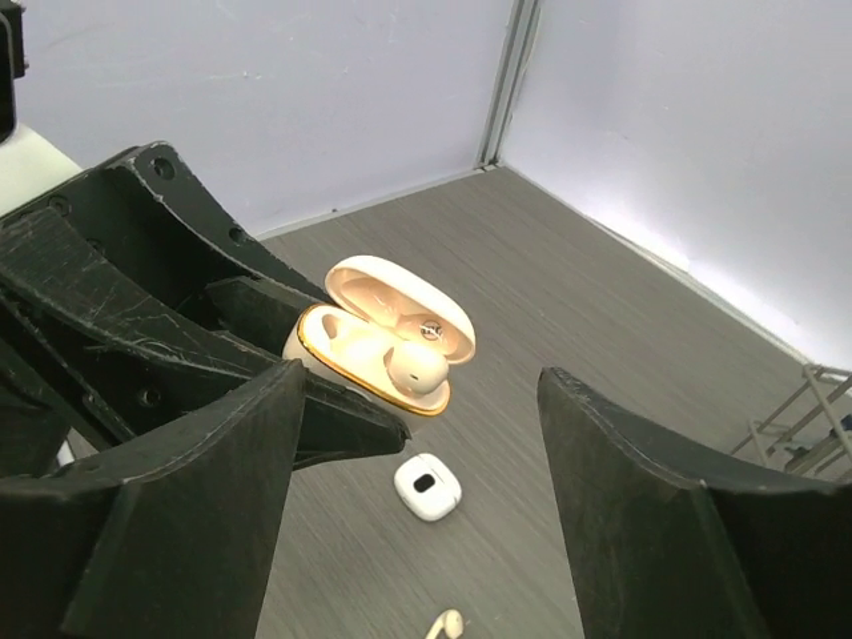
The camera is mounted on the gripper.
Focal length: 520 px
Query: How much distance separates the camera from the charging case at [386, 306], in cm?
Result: Around 16.9 centimetres.
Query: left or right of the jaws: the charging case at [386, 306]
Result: Left for the charging case at [386, 306].
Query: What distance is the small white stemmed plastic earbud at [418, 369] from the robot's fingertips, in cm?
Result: Around 0.7 centimetres, I'd say.
